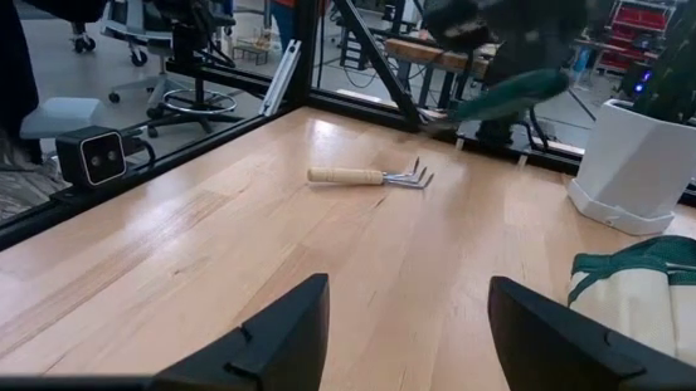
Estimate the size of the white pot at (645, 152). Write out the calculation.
True span: about 13.7 cm
Edge pixels: (619, 228), (663, 121)
Span in pixels = sqrt((663 - 619)^2 + (228 - 121)^2) = 116 px
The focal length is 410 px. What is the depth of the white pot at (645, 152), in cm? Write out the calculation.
Distance = focal length * true span / span in pixels = 410 * 13.7 / 116 = 48.4 cm
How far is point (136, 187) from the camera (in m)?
0.41
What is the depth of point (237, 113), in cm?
284.7
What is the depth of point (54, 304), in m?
0.27
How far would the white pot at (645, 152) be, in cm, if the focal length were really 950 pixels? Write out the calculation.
Distance = focal length * true span / span in pixels = 950 * 13.7 / 116 = 112.2 cm
